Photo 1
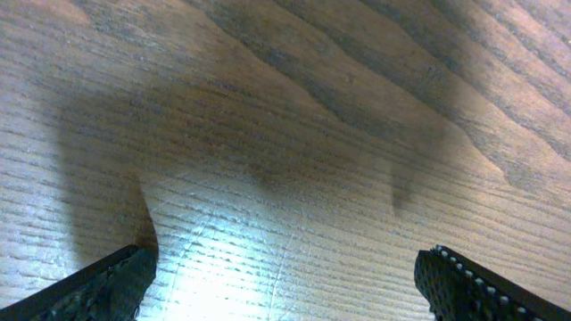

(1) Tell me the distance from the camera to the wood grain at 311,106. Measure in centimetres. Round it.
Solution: ~10 centimetres
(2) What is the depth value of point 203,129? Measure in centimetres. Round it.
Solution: ~9 centimetres
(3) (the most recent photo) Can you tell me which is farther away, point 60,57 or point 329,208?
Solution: Point 329,208
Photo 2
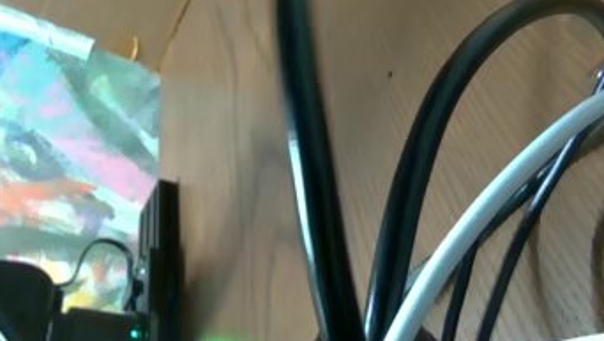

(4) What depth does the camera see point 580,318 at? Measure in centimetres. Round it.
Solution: ~17 centimetres
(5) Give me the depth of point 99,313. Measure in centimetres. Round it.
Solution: ~49 centimetres
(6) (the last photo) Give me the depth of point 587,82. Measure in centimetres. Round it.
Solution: ~20 centimetres
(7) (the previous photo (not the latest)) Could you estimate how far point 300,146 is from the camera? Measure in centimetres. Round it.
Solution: ~10 centimetres
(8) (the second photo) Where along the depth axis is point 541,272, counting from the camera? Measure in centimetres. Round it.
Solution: ~19 centimetres
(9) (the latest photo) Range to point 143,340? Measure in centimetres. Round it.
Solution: ~49 centimetres
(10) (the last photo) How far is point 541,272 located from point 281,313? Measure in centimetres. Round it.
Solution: ~19 centimetres
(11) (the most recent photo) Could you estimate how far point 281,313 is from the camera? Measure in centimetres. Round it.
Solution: ~35 centimetres
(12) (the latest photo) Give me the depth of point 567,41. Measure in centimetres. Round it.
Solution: ~21 centimetres
